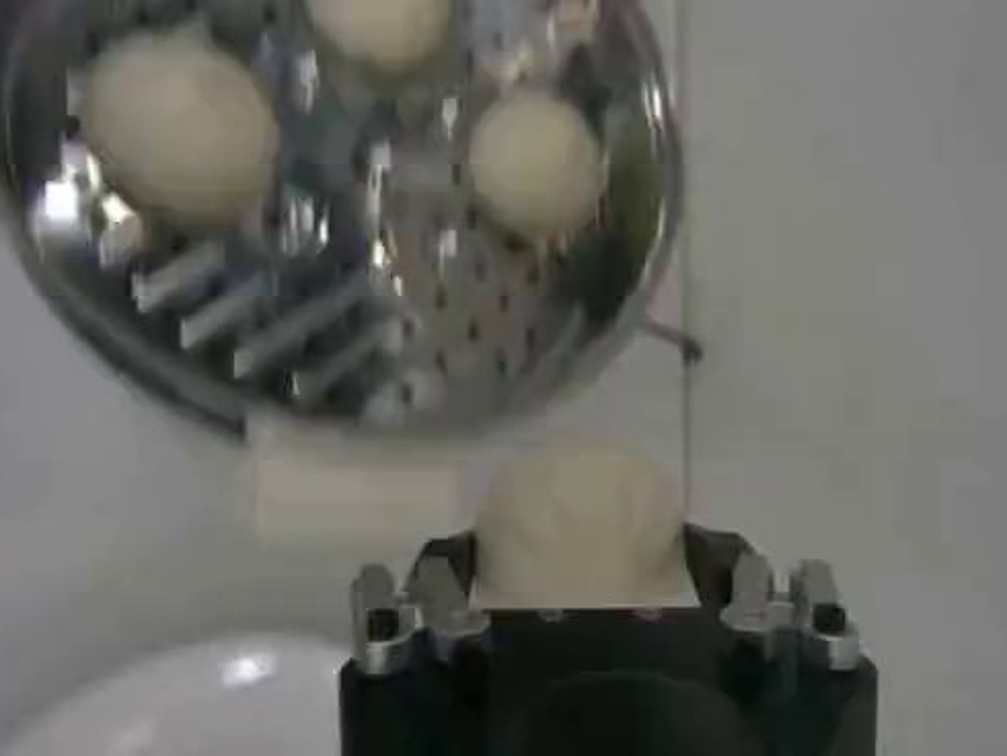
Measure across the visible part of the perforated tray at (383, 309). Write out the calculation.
True size ≈ 28.2 cm
Opposite edges: (1, 219), (681, 219)
Size in pixels = 681 - 1 = 680 px
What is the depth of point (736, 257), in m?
0.623
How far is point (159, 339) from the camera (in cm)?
28.3
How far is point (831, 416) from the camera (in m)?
0.637
